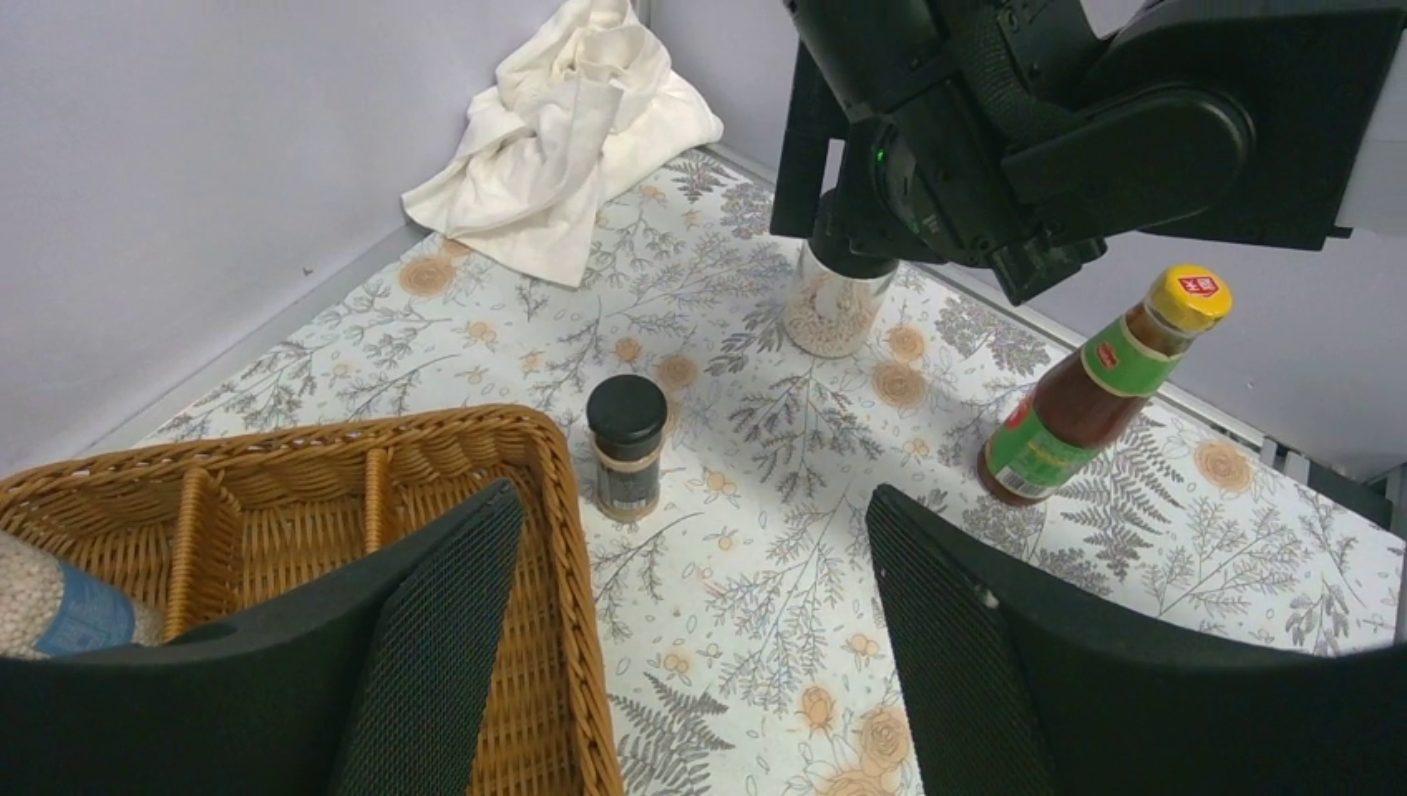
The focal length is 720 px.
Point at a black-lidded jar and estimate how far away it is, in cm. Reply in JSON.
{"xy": [628, 407], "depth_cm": 36.3}
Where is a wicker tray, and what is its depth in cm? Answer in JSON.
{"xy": [208, 523], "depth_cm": 36.5}
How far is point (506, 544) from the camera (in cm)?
13.7
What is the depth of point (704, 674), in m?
0.40
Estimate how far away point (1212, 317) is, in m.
0.32
